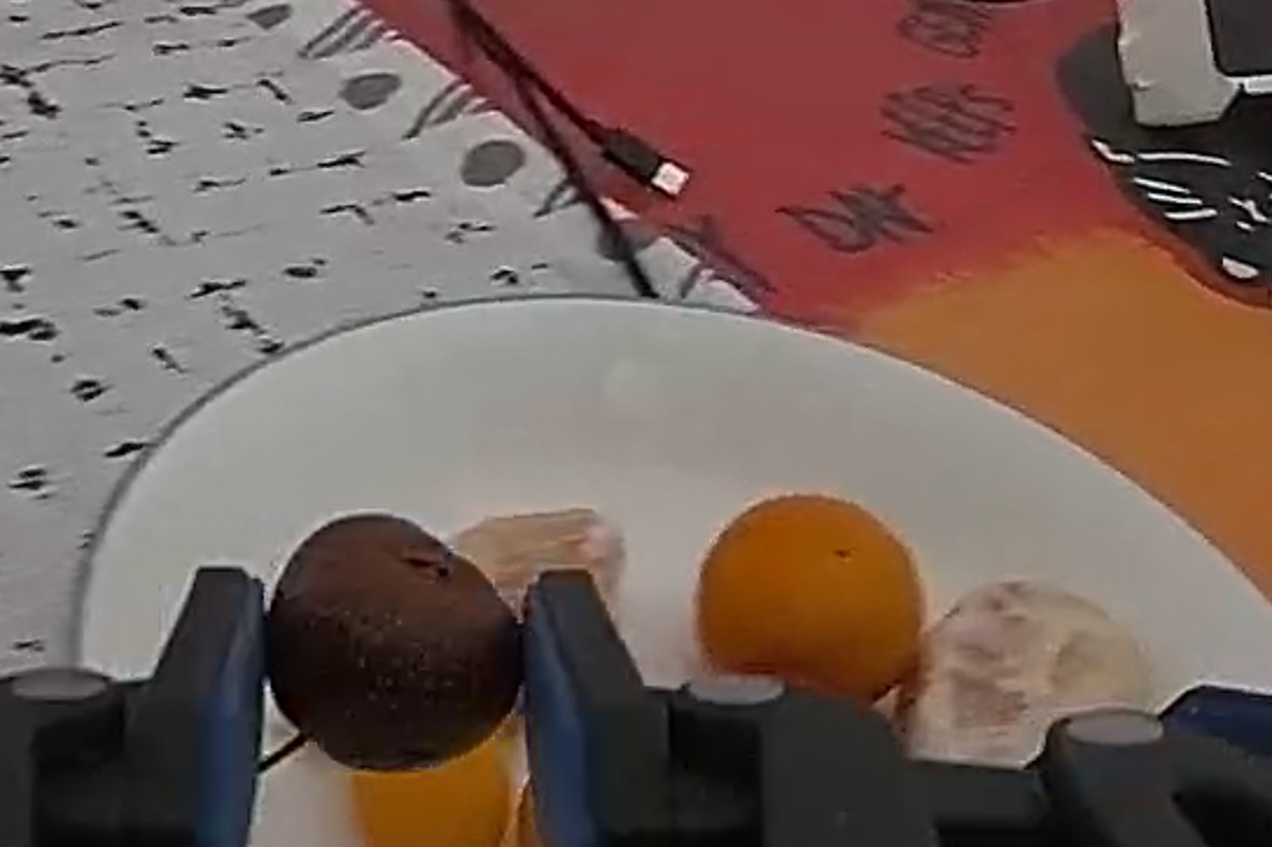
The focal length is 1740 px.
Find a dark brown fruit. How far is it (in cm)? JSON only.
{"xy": [388, 638], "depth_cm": 13.8}
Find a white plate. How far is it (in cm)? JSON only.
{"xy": [659, 416], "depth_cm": 31.8}
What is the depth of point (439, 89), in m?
0.467
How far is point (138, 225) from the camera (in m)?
0.393
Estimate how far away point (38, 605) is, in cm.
28.2
